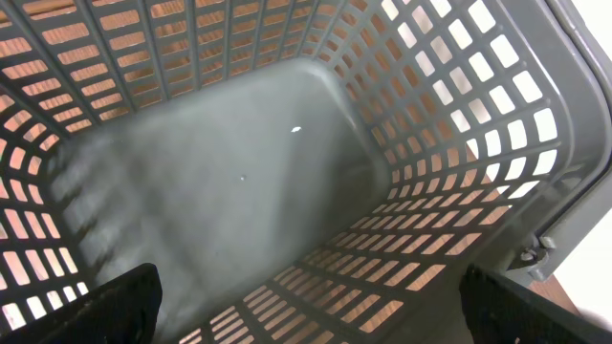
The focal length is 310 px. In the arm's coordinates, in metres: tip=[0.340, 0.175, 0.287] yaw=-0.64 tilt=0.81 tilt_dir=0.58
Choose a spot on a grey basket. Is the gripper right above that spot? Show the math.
Grey basket: at (316, 143)
Going straight down, the gripper lands at: (223, 269)
Gap right in the image ~ 0.100 m
Gap up in the image ~ 0.153 m
Image right, in the arm's axes = (cos(yaw), sin(yaw)) = (cos(-0.64), sin(-0.64)) = (0.802, -0.597)
Image up, in the arm's axes = (-sin(yaw), cos(yaw)) = (0.597, 0.802)
Move = gap right * image right + gap up * image up = 0.100 * (0.802, -0.597) + 0.153 * (0.597, 0.802) = (0.172, 0.063) m
Goal = tip + move = (0.340, 0.175) + (0.172, 0.063) = (0.512, 0.238) m
Length of the move = sqrt(0.172**2 + 0.063**2) = 0.183 m
Lined up (within 0.02 m)? 0.183 >= 0.02, so no
